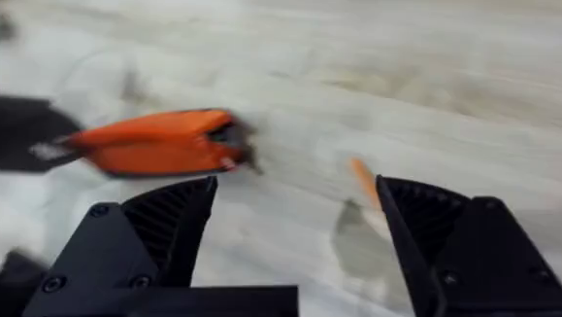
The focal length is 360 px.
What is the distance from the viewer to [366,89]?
1.401ft

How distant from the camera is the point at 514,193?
0.353 metres

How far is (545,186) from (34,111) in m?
0.570

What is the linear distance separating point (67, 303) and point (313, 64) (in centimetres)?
40.3

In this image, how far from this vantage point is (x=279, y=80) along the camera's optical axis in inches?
18.54

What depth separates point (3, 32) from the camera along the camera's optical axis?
0.697 m

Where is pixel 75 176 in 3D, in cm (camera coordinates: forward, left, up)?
(57.4, 32.5, -2.8)

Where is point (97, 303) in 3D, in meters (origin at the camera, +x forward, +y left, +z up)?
(0.102, 0.051, -0.041)

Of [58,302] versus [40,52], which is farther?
[40,52]

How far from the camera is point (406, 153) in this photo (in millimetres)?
398

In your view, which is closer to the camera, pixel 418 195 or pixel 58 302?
pixel 58 302

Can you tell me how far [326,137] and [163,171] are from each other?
219 mm

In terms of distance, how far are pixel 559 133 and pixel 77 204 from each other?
642mm

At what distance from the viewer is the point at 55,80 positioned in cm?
62.4

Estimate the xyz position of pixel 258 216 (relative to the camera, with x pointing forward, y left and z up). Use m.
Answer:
(0.450, 0.028, -0.073)

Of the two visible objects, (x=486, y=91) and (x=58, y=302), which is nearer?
(x=58, y=302)

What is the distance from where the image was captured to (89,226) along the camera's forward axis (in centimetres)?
13.5

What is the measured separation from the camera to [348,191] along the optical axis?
0.414 m

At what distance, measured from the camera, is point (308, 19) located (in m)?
0.471

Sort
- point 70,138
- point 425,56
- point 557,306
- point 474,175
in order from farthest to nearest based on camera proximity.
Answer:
point 70,138
point 425,56
point 474,175
point 557,306

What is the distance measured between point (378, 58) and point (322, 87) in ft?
0.247

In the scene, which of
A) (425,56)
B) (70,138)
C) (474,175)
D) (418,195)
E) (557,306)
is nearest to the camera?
(557,306)

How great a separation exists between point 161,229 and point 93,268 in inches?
1.14
